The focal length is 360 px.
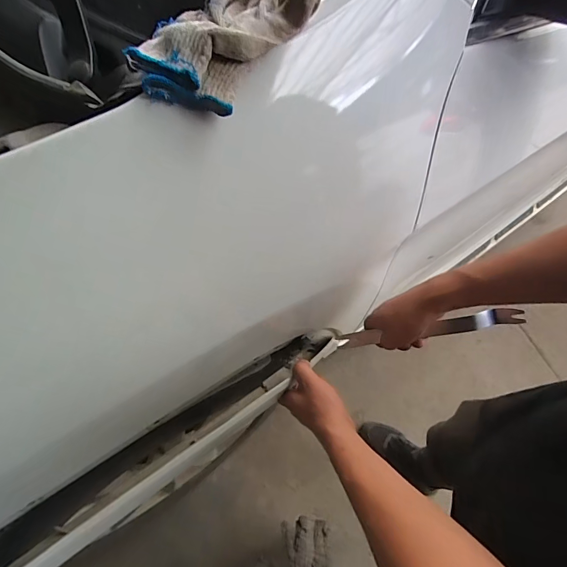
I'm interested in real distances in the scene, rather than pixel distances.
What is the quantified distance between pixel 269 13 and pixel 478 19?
290mm

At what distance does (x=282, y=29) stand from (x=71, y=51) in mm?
278

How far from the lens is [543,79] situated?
0.87m

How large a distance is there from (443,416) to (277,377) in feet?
3.30

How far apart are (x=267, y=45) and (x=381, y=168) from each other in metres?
0.41

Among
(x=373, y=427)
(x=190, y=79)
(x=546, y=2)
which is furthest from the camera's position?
(x=373, y=427)

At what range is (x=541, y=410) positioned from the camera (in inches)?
15.08

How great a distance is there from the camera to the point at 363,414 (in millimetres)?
1272

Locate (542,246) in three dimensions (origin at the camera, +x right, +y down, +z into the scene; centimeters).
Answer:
(26.0, -3.8, 36.4)

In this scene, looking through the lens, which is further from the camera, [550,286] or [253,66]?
[550,286]

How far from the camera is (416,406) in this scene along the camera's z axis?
51.10 inches

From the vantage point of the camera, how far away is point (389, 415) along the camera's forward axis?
4.212 feet

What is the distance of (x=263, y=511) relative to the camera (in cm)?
107.4

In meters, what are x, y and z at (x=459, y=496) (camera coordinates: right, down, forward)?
(0.210, 0.254, 0.445)

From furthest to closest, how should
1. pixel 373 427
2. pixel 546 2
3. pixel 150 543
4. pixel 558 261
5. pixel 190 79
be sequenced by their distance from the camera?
pixel 373 427, pixel 150 543, pixel 546 2, pixel 558 261, pixel 190 79

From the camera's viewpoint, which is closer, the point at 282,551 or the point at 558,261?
the point at 558,261

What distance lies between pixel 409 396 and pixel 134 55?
131.8 cm

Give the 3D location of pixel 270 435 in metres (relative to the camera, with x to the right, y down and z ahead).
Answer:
(-0.041, 0.488, 1.179)

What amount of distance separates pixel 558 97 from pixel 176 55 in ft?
3.51

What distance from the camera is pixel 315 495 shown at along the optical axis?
110.7cm

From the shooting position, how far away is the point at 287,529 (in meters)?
0.92

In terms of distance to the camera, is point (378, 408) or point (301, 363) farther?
point (378, 408)

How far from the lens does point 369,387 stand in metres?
1.30
